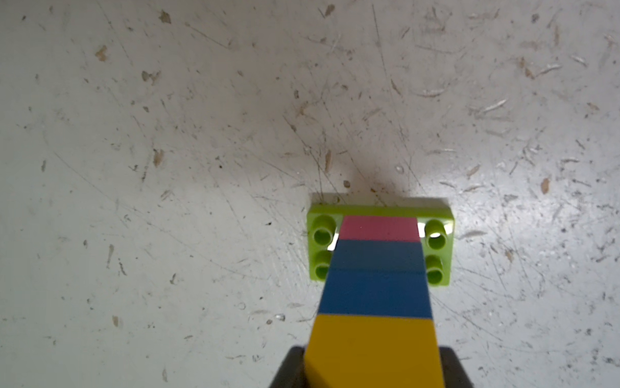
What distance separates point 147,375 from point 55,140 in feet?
0.41

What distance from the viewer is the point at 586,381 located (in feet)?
0.52

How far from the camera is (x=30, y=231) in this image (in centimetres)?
19.6

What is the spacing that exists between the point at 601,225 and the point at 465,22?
101mm

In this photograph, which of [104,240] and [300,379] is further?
[104,240]

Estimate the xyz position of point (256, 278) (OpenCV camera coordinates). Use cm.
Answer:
(-2.4, 3.8, 17.8)

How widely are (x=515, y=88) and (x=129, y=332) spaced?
0.22 m

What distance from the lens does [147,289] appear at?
7.64 inches

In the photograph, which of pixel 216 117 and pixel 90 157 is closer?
pixel 216 117

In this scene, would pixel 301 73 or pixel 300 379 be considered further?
pixel 301 73

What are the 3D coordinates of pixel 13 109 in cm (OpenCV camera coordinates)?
(-12.6, -3.6, 17.3)

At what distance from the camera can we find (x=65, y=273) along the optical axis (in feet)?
0.66

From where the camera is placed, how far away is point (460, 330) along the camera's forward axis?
0.16m

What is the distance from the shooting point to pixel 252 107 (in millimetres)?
147

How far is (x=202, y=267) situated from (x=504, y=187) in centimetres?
14.6

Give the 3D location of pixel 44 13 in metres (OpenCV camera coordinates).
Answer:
(-0.103, -0.068, 0.154)

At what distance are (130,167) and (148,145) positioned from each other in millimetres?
14

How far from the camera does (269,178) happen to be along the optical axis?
15.7 centimetres

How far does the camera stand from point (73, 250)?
195mm

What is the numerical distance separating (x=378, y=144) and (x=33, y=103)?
14.9 cm

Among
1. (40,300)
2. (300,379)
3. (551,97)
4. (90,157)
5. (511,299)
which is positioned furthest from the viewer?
(40,300)

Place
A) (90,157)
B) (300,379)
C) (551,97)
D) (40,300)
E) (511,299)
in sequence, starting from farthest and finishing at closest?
(40,300) → (90,157) → (511,299) → (551,97) → (300,379)

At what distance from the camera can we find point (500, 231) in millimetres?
141
